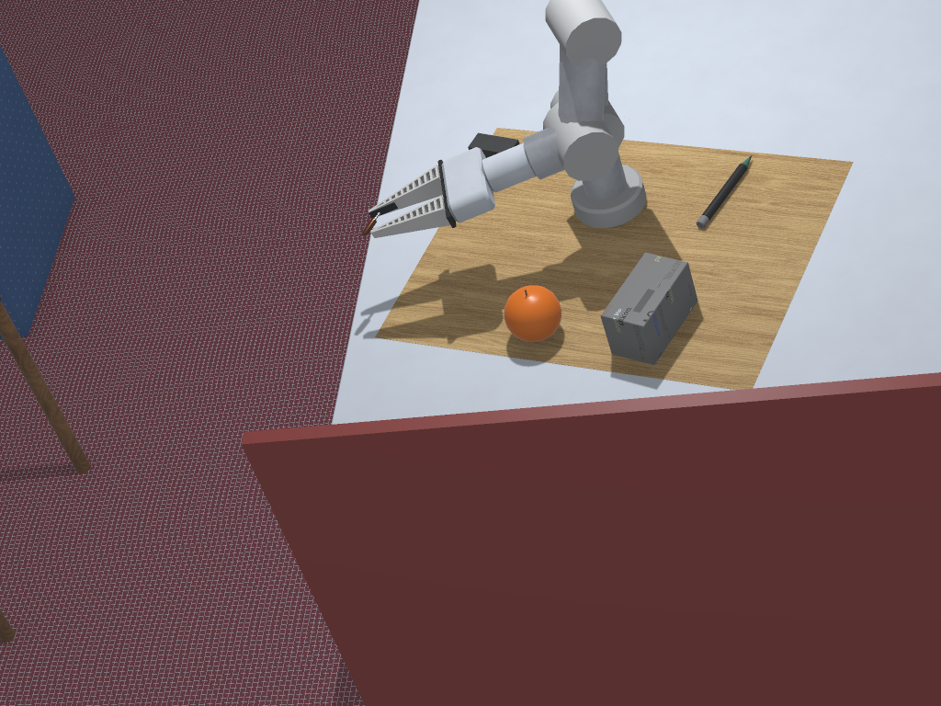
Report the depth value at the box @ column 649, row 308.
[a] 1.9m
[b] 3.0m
b
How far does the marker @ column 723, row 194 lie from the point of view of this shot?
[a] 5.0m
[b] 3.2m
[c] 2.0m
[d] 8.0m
b
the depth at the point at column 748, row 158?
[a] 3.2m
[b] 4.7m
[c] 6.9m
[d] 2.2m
a
